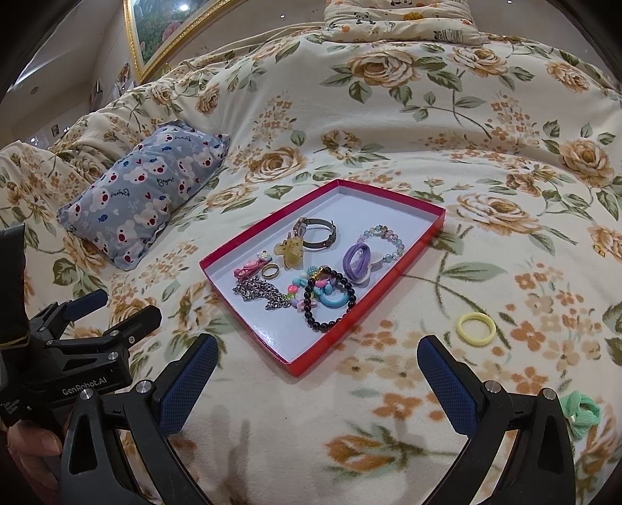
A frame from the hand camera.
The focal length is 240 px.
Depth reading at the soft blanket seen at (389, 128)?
That's 48 centimeters.

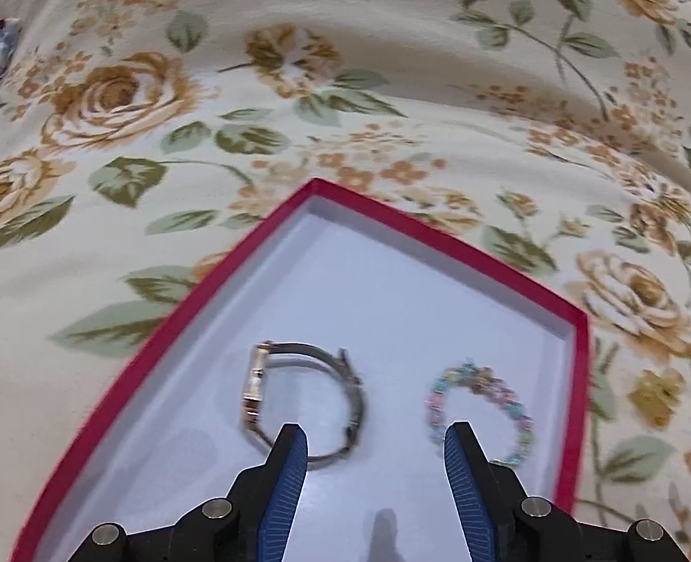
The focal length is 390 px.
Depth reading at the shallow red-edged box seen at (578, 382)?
That's 20 centimeters.

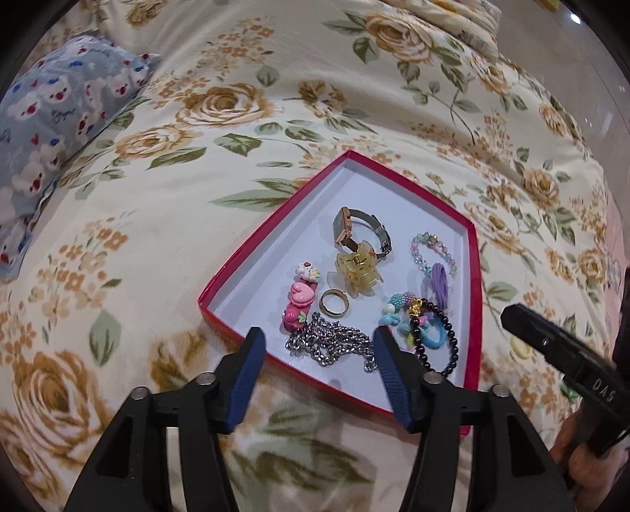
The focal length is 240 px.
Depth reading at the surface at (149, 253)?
That's 19 centimeters.

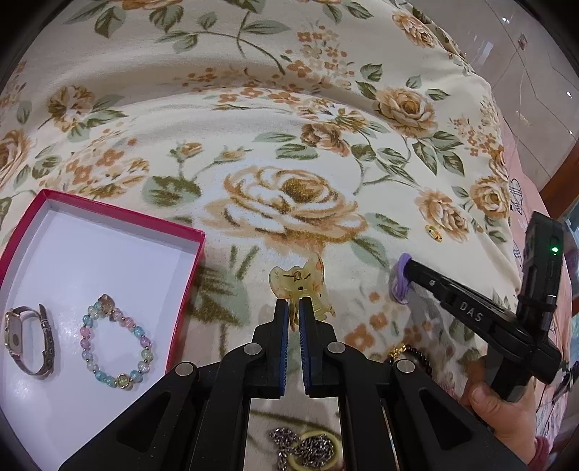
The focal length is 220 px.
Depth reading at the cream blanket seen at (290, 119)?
That's 28 centimeters.

